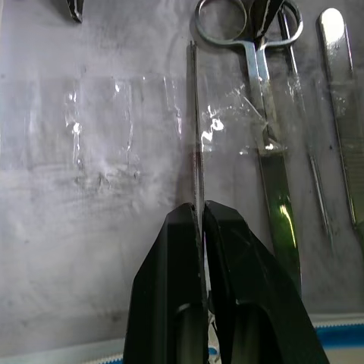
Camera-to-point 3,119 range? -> 0.113 m
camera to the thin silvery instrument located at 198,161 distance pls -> 0.114 m
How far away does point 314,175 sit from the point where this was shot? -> 0.119 m
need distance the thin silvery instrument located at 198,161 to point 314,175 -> 0.046 m
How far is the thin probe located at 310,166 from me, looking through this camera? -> 0.120 m
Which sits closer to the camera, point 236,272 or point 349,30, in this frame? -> point 236,272
